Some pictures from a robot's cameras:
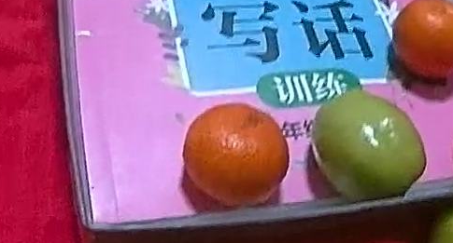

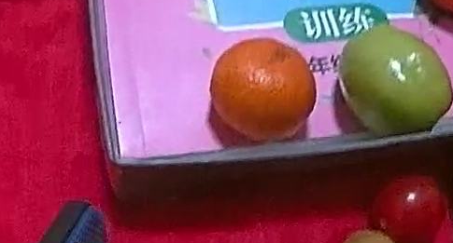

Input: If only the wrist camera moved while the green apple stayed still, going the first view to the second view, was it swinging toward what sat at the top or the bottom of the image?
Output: the bottom
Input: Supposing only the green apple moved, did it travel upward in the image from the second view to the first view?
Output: no
